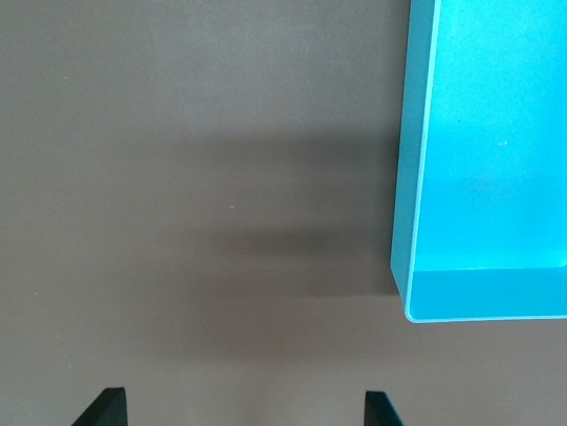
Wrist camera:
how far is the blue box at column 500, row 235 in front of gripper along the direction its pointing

Approx. 32.0 cm.

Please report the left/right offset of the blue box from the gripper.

Right: 28.1 cm.

